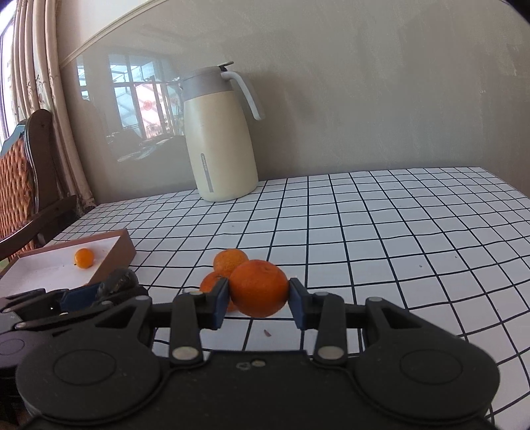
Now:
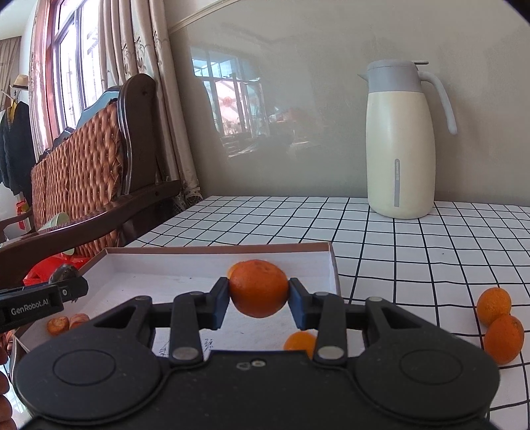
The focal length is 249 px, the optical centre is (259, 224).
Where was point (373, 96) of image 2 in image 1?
[186, 104]
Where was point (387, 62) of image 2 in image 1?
[192, 73]
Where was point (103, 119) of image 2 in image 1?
[15, 151]
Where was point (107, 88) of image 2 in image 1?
[18, 122]
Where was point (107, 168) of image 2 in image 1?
[22, 193]
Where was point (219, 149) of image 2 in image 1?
[102, 164]
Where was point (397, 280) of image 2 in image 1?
[178, 251]
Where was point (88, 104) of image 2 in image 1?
[9, 133]
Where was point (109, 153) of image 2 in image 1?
[22, 180]
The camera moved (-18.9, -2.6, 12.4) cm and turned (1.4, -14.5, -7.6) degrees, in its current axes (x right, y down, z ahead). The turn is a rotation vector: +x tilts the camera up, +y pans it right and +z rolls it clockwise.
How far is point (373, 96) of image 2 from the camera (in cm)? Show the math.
Same point in image 1: (186, 104)
Lens distortion: too large to triangulate
Depth ≈ 33.9 cm
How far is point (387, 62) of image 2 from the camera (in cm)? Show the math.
Same point in image 1: (192, 73)
Lens distortion: too large to triangulate
Depth ≈ 29.1 cm
